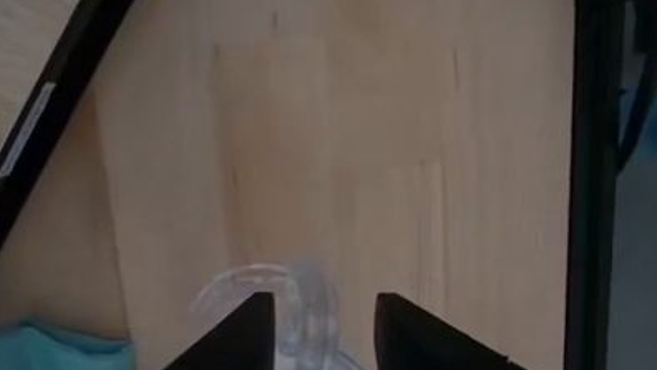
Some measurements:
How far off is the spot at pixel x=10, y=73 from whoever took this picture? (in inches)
6.4 inches
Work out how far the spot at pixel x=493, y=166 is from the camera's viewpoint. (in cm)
23.9 centimetres
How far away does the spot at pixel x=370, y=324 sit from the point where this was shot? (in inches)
9.4 inches
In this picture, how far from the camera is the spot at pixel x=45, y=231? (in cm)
21.1 centimetres
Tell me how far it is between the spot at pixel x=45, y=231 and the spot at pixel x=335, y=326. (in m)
0.130 metres
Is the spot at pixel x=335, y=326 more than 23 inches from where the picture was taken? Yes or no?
No
